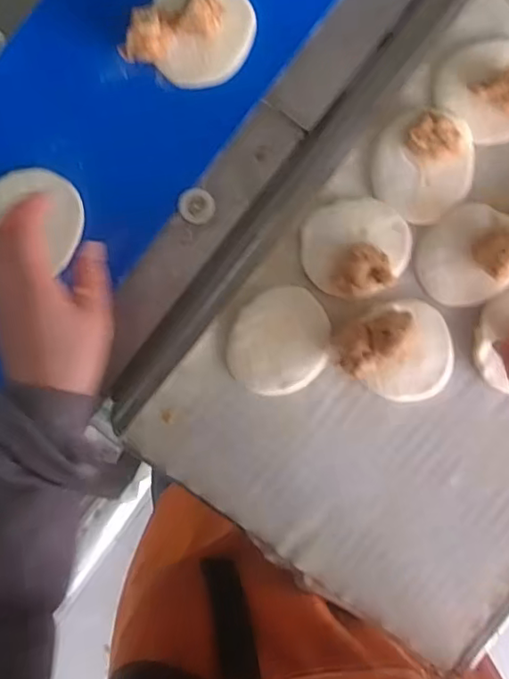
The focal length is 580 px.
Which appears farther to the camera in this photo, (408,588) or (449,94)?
(408,588)

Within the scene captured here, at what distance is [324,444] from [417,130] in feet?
0.93

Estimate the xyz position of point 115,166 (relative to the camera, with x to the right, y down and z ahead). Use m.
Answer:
(-0.123, -0.153, 0.499)

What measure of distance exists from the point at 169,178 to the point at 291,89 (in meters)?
0.14

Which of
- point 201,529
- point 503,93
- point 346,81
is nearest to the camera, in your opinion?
point 503,93

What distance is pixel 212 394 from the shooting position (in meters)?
0.52

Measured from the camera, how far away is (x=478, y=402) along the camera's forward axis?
1.739ft

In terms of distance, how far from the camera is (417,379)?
52.5 centimetres

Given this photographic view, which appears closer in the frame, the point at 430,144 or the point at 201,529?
the point at 430,144

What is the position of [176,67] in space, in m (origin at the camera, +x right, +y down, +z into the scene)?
(-0.068, -0.237, 0.487)

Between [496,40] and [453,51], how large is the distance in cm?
3.6

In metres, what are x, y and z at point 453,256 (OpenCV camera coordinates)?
(0.176, -0.074, 0.507)

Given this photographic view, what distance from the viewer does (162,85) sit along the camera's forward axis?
0.49 meters

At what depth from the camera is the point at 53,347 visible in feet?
1.28

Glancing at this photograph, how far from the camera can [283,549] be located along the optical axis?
533mm

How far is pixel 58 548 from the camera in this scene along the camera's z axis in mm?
379

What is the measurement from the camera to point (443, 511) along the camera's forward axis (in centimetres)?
54.6

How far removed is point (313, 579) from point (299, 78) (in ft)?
1.49

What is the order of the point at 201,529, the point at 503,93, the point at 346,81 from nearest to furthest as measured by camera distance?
the point at 503,93 < the point at 346,81 < the point at 201,529

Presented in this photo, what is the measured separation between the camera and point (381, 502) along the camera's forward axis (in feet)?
1.77

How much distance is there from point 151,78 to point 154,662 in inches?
18.83

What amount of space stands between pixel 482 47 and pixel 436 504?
1.344 feet

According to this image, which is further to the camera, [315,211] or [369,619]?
[369,619]
